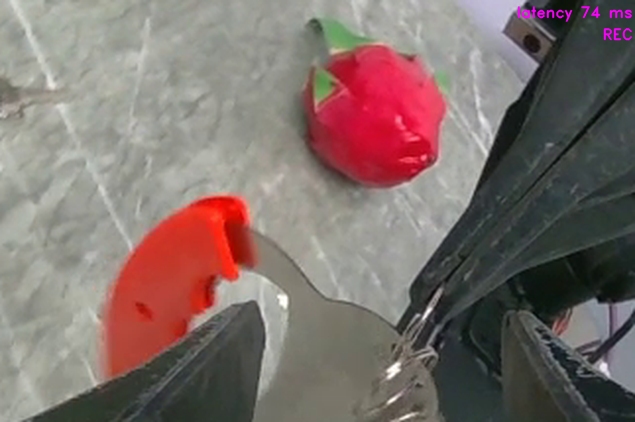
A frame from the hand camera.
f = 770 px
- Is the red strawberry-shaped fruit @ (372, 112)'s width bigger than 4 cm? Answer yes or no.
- Yes.
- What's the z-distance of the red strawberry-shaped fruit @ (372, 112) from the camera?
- 49 cm.
